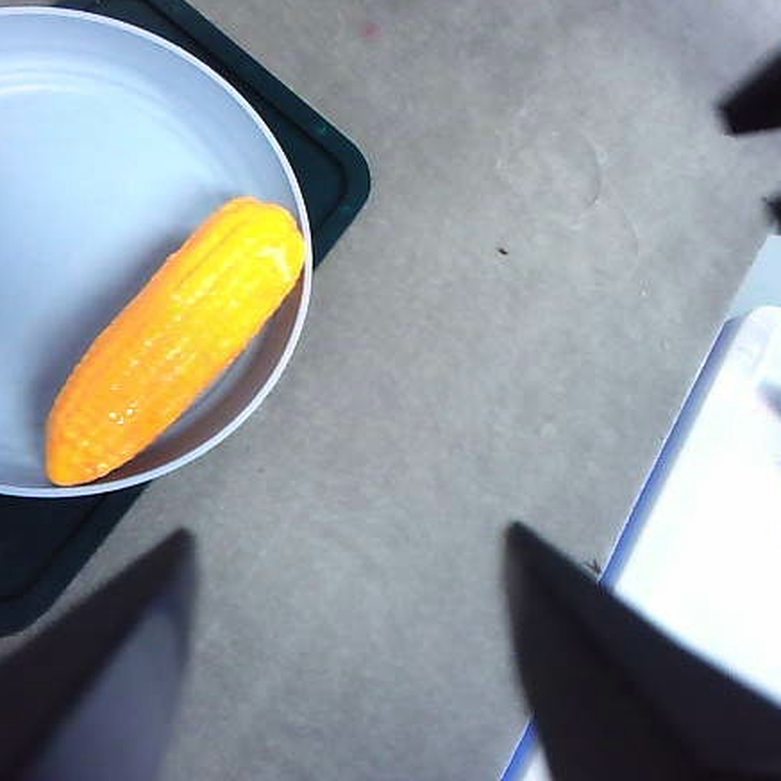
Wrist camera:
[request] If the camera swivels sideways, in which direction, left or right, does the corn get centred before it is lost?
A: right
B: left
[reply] B
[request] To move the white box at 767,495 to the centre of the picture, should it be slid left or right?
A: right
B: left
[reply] B
